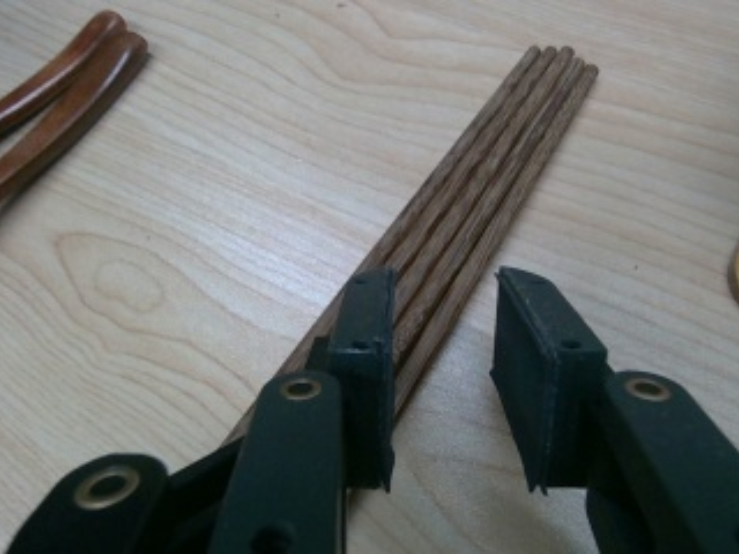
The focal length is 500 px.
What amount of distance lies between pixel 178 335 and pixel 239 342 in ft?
0.056

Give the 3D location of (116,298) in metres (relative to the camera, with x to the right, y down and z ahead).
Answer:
(-0.070, 0.006, 0.145)

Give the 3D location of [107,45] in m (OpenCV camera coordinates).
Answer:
(-0.093, -0.083, 0.185)

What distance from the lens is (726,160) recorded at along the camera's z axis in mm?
132

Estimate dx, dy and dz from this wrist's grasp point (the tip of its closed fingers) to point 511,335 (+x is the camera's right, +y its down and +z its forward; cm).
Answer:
(0.9, 0.4, -2.5)

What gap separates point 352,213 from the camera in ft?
0.475

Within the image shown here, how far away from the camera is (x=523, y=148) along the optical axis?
14.1 centimetres

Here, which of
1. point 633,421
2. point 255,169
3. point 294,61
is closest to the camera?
point 633,421

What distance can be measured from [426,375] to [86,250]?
0.108 meters

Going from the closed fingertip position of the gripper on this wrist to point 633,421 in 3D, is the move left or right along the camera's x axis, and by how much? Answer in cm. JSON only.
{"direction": "right", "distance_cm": 1.6}

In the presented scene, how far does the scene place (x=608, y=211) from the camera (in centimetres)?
13.2

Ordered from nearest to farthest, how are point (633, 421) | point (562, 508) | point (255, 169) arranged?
point (633, 421)
point (562, 508)
point (255, 169)

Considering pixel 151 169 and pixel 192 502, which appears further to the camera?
pixel 151 169

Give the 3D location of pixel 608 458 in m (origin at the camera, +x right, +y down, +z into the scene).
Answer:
(0.033, 0.025, 0.067)

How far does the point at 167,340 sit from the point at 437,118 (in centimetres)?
10.2

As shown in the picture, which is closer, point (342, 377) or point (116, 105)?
point (342, 377)

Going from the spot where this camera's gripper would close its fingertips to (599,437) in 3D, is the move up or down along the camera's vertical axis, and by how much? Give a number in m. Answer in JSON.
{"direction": "down", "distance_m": 0.016}

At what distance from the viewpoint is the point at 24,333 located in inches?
5.70

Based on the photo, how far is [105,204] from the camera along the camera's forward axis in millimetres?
161

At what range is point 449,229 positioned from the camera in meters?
0.133

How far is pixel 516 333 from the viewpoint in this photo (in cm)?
8.4

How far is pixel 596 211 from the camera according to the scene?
13.2cm

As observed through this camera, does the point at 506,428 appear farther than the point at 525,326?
Yes

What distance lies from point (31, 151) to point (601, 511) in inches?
7.27

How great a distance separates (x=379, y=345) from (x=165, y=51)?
169 millimetres

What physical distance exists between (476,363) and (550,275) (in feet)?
0.100

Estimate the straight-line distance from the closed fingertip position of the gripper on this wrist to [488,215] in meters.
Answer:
0.036
